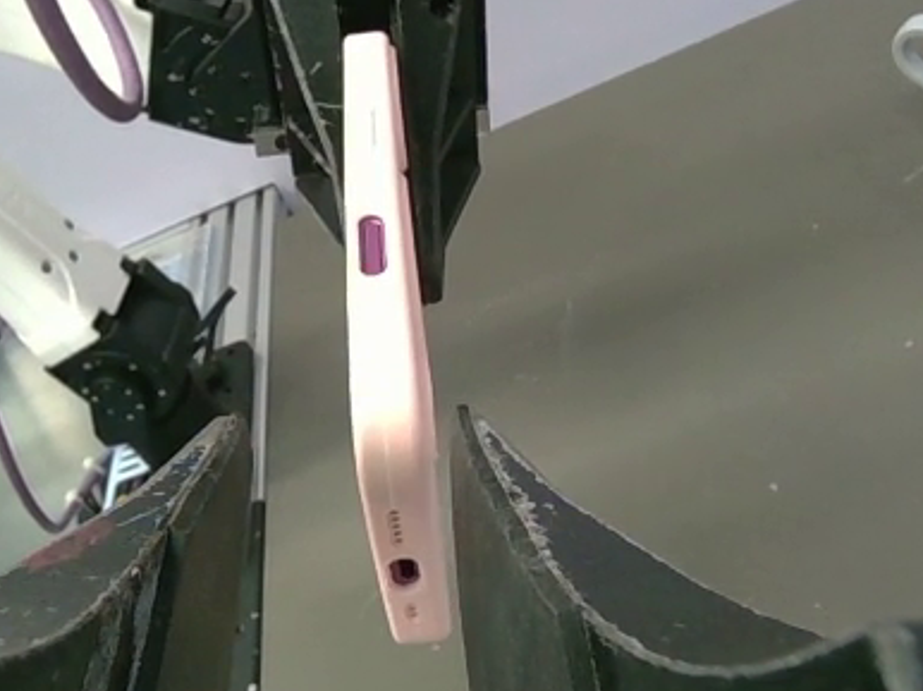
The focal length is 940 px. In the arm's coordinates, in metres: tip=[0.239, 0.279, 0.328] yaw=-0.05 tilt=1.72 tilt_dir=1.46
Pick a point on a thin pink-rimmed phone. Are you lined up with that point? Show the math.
Thin pink-rimmed phone: at (388, 347)
Spot straight below the gripper: (375, 472)
Error right in the picture ≈ 0.006 m
Error up in the picture ≈ 0.020 m
Picture right, in the arm's axes = (cos(yaw), sin(yaw)) = (cos(-0.05), sin(-0.05)) = (0.999, -0.050)
Picture up, in the arm's axes = (-sin(yaw), cos(yaw)) = (0.050, 0.999)
Move = error right × picture right + error up × picture up = 0.006 × (0.999, -0.050) + 0.020 × (0.050, 0.999) = (0.007, 0.020) m
Goal = tip + move = (0.239, 0.279) + (0.007, 0.020) = (0.246, 0.299) m
Length of the move = √(0.007² + 0.020²) = 0.021 m
Lined up (within 0.02 m)? 0.021 ≥ 0.02, so no
